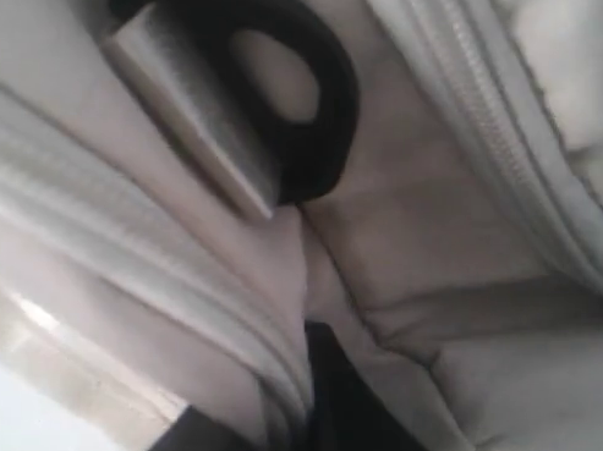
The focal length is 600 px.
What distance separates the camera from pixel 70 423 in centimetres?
25.9

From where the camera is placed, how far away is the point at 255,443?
0.080 meters

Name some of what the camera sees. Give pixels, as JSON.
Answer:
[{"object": "black strap clip", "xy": [330, 88]}]

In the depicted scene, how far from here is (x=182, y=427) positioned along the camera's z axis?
8.0 cm

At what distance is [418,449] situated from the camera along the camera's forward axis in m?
0.077
